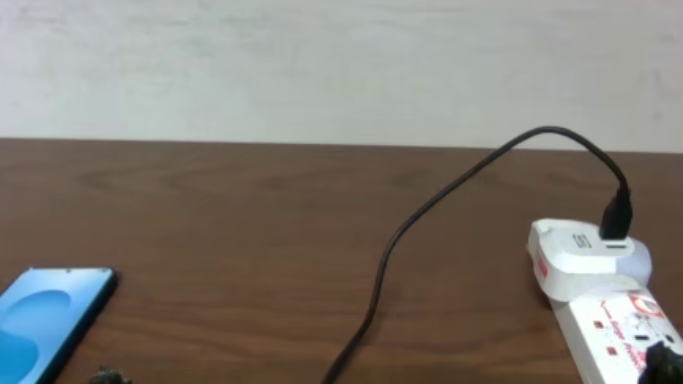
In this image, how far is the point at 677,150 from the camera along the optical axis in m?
0.58

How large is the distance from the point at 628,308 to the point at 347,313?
0.599 ft

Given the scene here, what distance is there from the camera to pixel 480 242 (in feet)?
1.41

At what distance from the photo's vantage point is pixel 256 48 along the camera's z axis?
0.58 meters

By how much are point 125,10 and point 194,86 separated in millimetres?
104

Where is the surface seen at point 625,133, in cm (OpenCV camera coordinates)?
(32.9, -6.7, 57.8)

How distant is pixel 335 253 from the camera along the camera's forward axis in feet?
1.38

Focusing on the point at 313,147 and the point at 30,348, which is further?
the point at 313,147

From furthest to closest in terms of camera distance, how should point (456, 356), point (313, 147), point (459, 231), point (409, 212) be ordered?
point (313, 147), point (409, 212), point (459, 231), point (456, 356)

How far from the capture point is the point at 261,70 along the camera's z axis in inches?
23.30

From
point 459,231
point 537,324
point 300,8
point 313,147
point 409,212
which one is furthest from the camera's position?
point 313,147

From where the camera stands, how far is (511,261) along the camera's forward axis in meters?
0.41

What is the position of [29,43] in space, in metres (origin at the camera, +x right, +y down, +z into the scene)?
(-0.355, -0.168, 0.608)

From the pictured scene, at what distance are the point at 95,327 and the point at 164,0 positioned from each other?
0.37 meters

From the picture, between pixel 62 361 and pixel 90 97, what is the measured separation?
399mm

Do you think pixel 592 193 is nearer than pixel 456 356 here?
No

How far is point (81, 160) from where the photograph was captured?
0.59 metres

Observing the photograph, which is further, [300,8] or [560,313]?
[300,8]

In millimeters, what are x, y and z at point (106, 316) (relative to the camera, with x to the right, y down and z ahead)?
(-164, 88, 360)

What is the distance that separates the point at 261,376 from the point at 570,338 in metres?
0.20

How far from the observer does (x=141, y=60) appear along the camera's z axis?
60.2 cm

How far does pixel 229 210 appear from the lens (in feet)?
1.60
